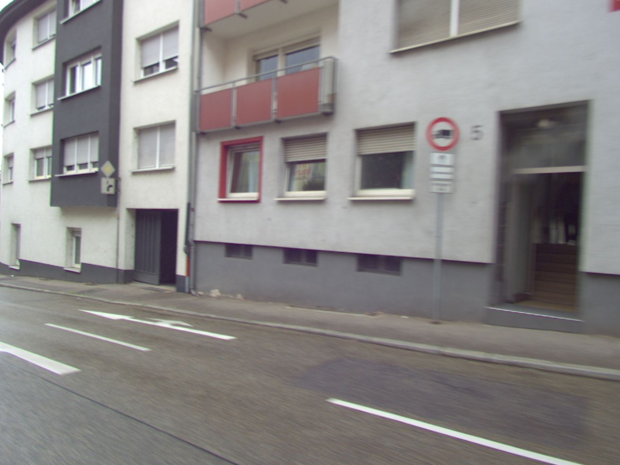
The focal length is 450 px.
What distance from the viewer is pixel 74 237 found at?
16.7 metres

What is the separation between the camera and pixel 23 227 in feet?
62.1

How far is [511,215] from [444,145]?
1.75m

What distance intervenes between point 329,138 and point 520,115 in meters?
3.65

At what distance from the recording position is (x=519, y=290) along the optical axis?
28.3 feet

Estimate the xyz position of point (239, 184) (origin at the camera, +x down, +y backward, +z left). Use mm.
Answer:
(-1433, -13823, 2170)

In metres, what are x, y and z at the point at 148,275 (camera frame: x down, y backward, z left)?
(1.33, -14.01, 5.15)

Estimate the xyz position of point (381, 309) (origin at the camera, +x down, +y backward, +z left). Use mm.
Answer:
(1447, -9034, -1353)

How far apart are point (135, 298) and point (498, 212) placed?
9614mm

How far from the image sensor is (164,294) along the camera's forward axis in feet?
43.4

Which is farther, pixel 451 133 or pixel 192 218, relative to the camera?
pixel 192 218

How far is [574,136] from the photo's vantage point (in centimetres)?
802

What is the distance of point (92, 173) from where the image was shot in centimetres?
1527

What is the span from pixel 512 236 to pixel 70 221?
14852 millimetres

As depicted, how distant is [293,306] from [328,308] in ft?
3.07

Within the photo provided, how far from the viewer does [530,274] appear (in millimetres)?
9306

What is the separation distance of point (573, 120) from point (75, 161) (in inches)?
595

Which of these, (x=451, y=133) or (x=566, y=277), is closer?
(x=451, y=133)

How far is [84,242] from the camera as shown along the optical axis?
1568 cm

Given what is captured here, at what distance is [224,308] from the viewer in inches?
434

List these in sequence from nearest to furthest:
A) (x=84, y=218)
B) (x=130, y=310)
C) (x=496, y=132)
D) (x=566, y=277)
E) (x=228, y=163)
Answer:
(x=496, y=132) < (x=566, y=277) < (x=130, y=310) < (x=228, y=163) < (x=84, y=218)

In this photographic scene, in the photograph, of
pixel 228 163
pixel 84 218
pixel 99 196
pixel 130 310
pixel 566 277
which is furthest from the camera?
pixel 84 218
